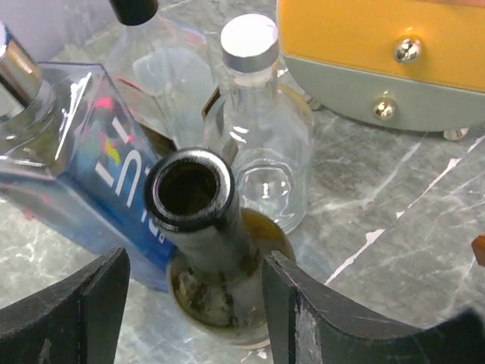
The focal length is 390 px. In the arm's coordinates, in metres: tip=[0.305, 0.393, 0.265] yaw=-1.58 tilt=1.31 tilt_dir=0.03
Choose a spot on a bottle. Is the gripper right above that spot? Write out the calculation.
Bottle: at (225, 235)
Spot straight below the gripper: (194, 258)
Gap right in the image ≈ 0.015 m
Gap up in the image ≈ 0.001 m
Image right, in the arm's axes = (cos(yaw), sin(yaw)) = (cos(-1.58), sin(-1.58)) = (-0.009, -1.000)
Image up, in the arm's axes = (-sin(yaw), cos(yaw)) = (1.000, -0.009)
Move = gap right × image right + gap up × image up = 0.015 × (-0.009, -1.000) + 0.001 × (1.000, -0.009) = (0.001, -0.015) m
New position = tip + move = (0.305, 0.393) + (0.001, -0.015) = (0.306, 0.378) m
Length of the move = √(0.001² + (-0.015)²) = 0.015 m
Lined up (within 0.02 m)? 0.015 < 0.02, so yes
